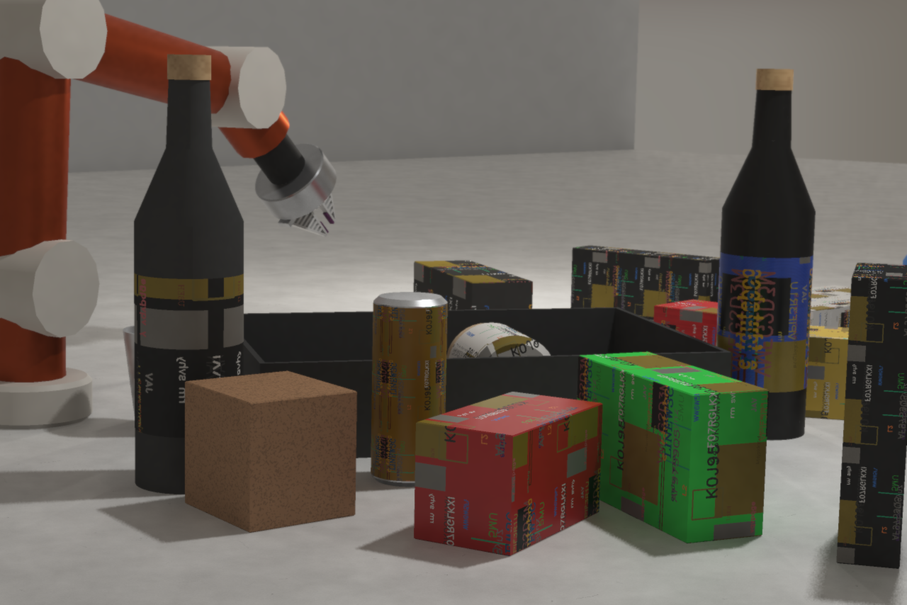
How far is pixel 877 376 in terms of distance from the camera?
101.2cm

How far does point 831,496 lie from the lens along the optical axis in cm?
119.9

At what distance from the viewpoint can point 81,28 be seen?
4.474ft

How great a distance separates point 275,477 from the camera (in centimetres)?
107.9

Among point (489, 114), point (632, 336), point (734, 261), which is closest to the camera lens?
point (734, 261)

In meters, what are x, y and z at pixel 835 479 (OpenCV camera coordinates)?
(0.283, 0.131, 1.248)

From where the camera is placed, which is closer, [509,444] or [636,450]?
[509,444]

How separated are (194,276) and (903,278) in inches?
18.32

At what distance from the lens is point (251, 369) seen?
1.298 meters

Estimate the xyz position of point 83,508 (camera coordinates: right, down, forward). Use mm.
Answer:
(-247, 137, 1124)

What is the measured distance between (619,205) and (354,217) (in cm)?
75.1

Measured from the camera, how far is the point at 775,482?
4.061 feet

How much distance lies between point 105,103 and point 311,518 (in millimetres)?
3726

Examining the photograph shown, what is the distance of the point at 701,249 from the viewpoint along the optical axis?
289.4 centimetres

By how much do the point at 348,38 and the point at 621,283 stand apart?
355.3 centimetres

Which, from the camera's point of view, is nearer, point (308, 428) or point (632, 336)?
point (308, 428)

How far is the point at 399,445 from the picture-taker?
1192 mm
